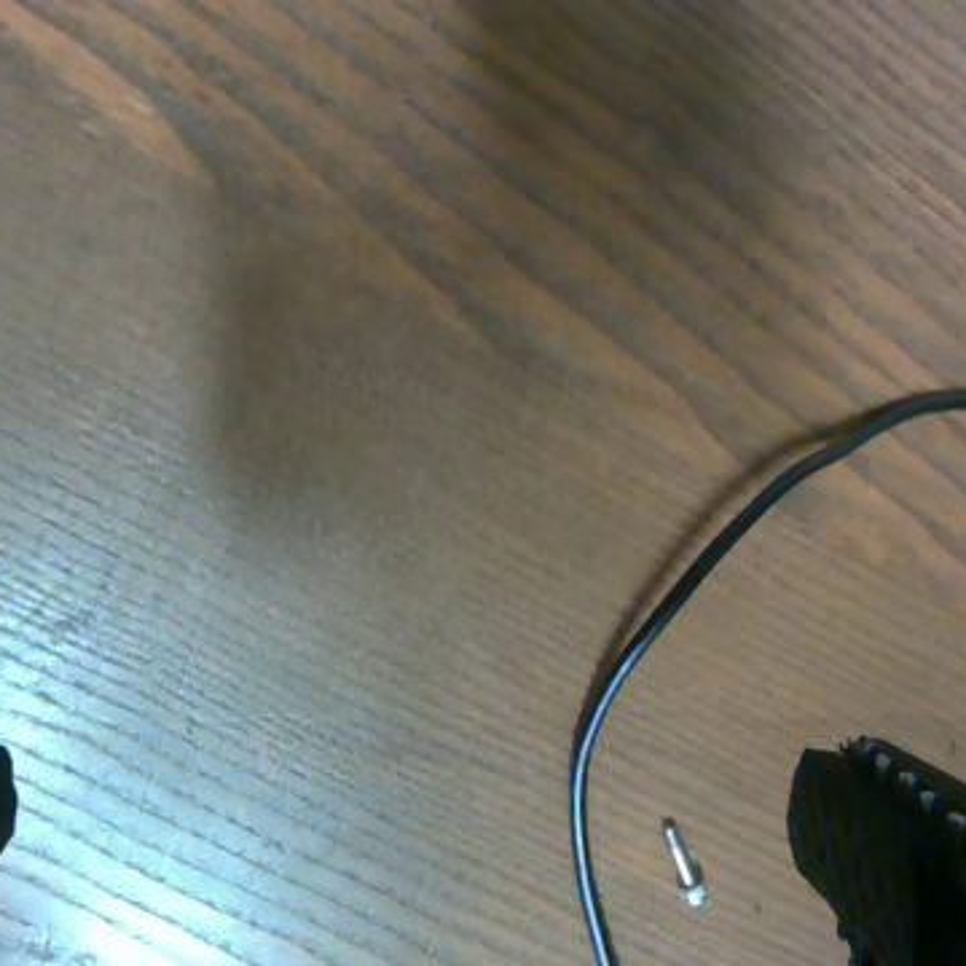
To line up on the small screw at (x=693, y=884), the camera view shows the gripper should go down.
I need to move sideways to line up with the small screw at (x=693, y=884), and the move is 0.081 m right.
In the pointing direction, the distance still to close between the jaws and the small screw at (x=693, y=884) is 0.097 m.
